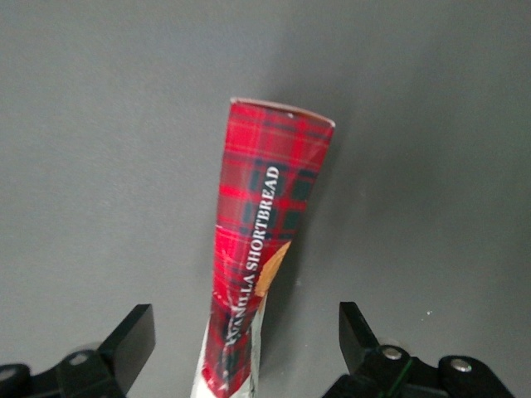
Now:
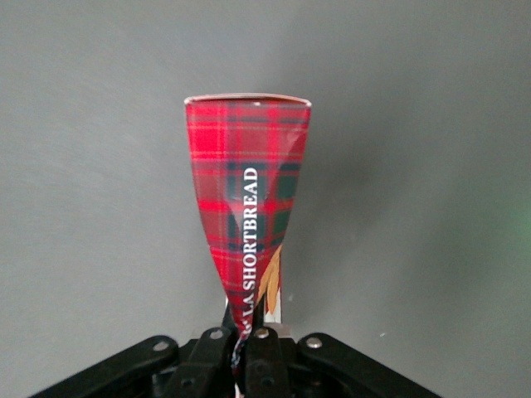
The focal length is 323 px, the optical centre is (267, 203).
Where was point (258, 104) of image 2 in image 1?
moved
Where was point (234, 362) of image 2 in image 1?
on the gripper
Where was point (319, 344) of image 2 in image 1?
on the gripper
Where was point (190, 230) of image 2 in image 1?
[161, 217]
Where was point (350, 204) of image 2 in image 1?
[352, 154]
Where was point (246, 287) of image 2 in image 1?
moved
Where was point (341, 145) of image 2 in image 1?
[325, 80]
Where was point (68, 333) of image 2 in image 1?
[52, 354]
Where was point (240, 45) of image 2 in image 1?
out of view
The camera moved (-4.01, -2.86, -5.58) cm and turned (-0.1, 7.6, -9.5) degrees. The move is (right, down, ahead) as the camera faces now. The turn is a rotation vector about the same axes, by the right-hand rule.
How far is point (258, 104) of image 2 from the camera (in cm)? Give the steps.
Match in image 1: it moved, so can't triangulate
Depth ≈ 10.7 cm
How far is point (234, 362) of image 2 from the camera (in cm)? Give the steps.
Match in image 1: it moves with the camera, so can't triangulate
Depth ≈ 11.9 cm
